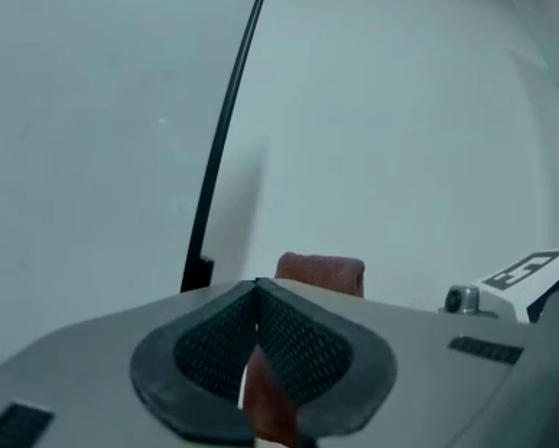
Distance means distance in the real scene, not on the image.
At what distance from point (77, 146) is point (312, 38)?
88.3 centimetres

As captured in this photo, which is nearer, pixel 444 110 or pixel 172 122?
pixel 172 122

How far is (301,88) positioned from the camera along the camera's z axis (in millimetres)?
648

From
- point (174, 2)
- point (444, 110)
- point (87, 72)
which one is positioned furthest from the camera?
point (444, 110)

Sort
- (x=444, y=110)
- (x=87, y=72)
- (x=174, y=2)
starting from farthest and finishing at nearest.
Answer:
(x=444, y=110), (x=174, y=2), (x=87, y=72)

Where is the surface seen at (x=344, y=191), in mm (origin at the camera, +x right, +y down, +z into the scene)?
(191, -91, 628)

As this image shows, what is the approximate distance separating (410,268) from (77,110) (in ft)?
2.574

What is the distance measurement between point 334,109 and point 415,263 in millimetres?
533

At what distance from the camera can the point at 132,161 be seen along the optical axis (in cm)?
21.0

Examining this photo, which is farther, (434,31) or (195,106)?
(434,31)

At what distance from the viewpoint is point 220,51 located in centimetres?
26.5

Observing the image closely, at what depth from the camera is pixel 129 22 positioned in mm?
158

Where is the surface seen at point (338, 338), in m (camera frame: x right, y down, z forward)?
(0.019, 0.036, 0.067)

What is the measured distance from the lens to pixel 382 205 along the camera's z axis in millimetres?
619

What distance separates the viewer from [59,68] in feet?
0.401

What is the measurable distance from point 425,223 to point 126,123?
74.7cm

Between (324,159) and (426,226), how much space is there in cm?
36.8

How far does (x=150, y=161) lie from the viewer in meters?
0.227

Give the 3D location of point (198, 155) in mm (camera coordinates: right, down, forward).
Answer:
(-110, -92, 272)

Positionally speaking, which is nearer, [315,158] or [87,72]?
[87,72]

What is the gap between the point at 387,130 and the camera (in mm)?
628

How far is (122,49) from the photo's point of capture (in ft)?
0.541

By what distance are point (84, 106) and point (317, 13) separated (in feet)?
3.267
